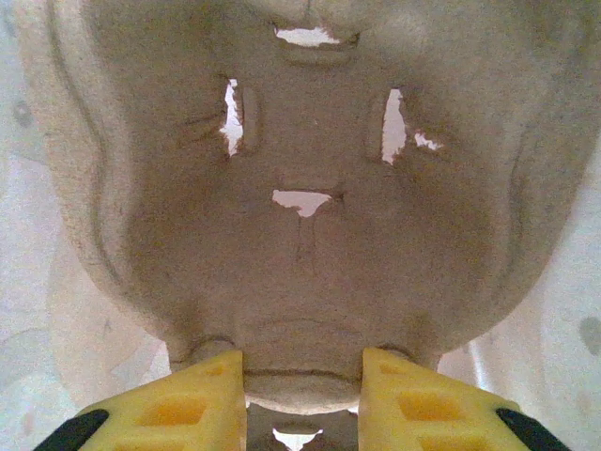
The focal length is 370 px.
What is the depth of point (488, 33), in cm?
7.8
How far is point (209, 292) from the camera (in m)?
0.096
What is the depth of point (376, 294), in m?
0.097
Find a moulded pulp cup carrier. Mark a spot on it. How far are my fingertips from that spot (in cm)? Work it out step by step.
Where the fingertips would meet: at (303, 369), depth ≈ 9.3 cm
Moulded pulp cup carrier: at (310, 141), depth ≈ 11.4 cm
Ahead = object depth - fingertip depth = 11.4 - 9.3 = 2.1 cm
Right of the fingertips ≈ 0.2 cm
Down from the fingertips ≈ -6.2 cm
Straight-line distance = √(ahead² + right² + down²) = √(2.1² + 0.2² + (-6.2)²) = 6.5 cm
